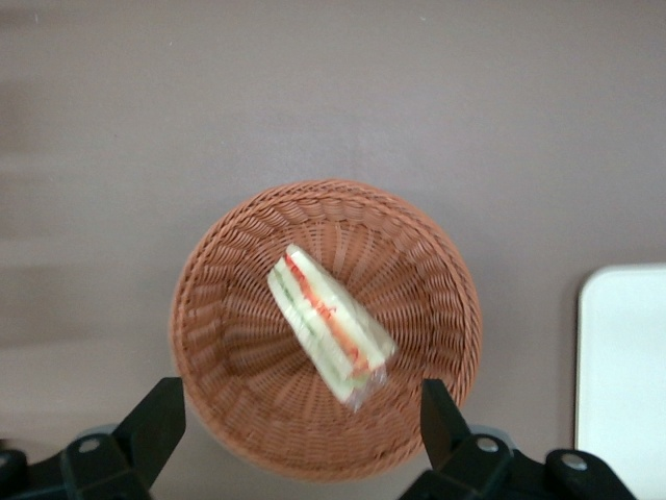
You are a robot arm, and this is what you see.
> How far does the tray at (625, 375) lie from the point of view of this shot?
0.433 metres or so.
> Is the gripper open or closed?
The gripper is open, with its two black jaws spread wide apart.
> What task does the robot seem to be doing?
placing or picking up a sandwich
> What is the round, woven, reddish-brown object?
a wicker basket
